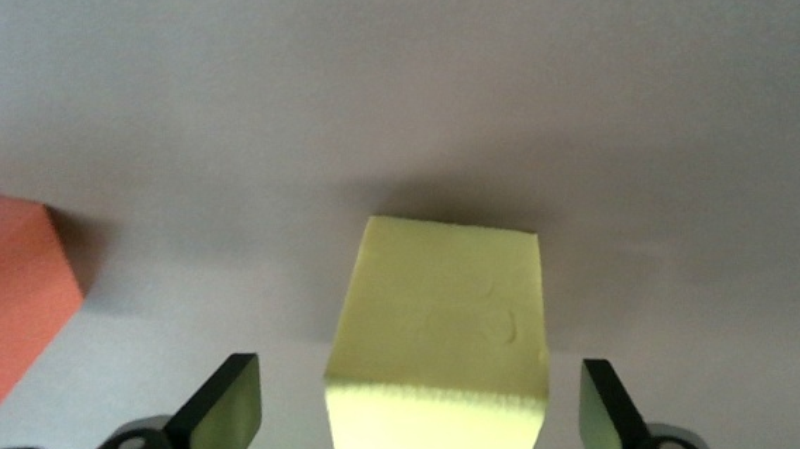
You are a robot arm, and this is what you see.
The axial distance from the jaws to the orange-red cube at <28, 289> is 4.3 cm.
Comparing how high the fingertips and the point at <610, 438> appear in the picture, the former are higher.
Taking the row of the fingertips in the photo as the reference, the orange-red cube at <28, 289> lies above it.
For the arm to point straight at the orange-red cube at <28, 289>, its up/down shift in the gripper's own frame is 1.7 cm up.
